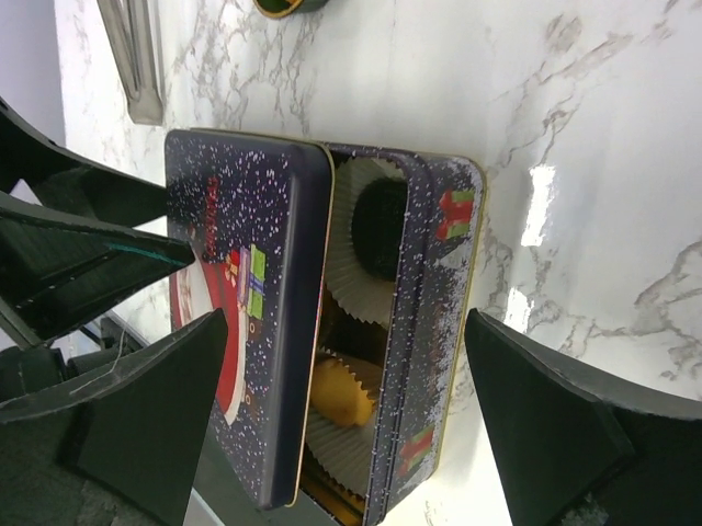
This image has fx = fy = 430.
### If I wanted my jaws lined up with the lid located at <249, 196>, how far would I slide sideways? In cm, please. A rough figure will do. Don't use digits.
four centimetres left

